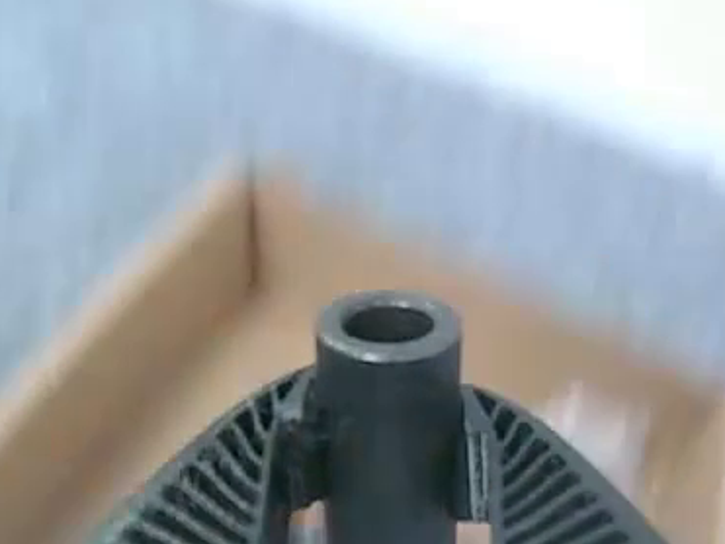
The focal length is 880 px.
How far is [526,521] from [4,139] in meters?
0.294

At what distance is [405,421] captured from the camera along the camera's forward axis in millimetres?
113

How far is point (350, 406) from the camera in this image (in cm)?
11.3

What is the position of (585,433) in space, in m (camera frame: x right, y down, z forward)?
(0.063, 0.046, 0.248)

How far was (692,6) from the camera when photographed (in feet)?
1.083

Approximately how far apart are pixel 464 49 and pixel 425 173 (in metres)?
0.062

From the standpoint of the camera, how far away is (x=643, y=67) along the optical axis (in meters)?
0.351

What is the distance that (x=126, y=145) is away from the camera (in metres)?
0.347

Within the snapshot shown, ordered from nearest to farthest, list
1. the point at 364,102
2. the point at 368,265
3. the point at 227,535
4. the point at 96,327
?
the point at 227,535, the point at 96,327, the point at 368,265, the point at 364,102

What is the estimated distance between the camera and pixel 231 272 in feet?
0.893

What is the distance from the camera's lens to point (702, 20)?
0.331 meters

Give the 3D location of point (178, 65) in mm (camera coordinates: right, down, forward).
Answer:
(-80, -91, 394)

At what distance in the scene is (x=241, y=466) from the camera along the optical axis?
109 millimetres

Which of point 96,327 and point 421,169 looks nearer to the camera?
point 96,327

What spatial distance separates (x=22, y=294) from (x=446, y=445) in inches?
8.03

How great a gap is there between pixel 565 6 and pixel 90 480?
25.1cm

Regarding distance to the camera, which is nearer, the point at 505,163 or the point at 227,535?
the point at 227,535

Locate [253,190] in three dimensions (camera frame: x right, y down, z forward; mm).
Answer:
(-34, -25, 276)

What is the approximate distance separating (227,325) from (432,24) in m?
0.178

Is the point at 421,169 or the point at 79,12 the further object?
the point at 79,12

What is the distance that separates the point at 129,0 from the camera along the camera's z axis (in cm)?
42.7

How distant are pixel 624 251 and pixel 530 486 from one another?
0.831ft

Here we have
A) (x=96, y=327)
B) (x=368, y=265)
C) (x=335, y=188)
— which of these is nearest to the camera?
(x=96, y=327)
